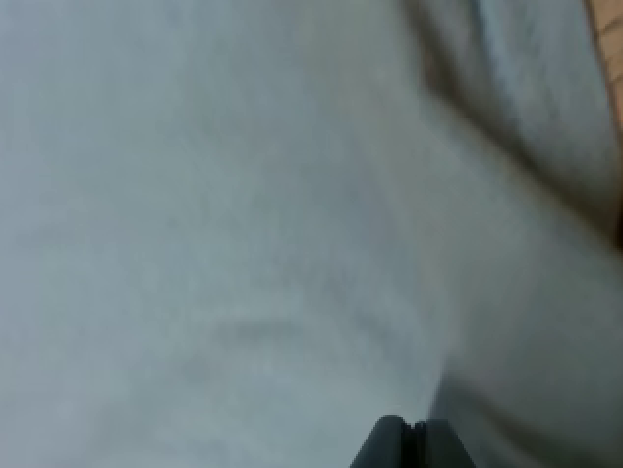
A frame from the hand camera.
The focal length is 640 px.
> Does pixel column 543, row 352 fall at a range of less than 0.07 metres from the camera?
no
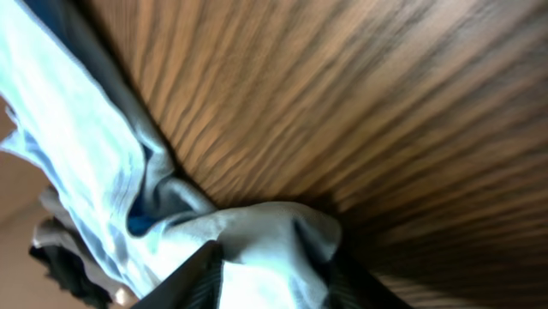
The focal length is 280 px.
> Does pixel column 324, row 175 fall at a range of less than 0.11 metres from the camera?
yes
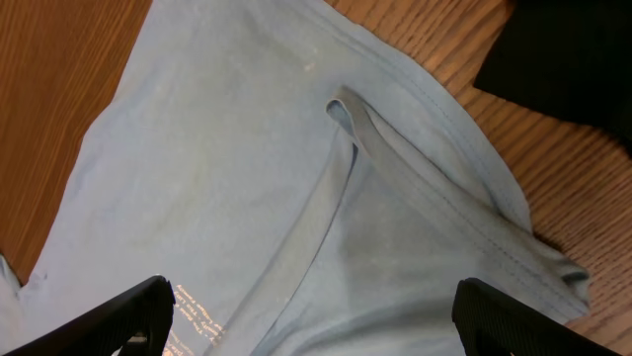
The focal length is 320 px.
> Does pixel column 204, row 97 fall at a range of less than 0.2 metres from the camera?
no
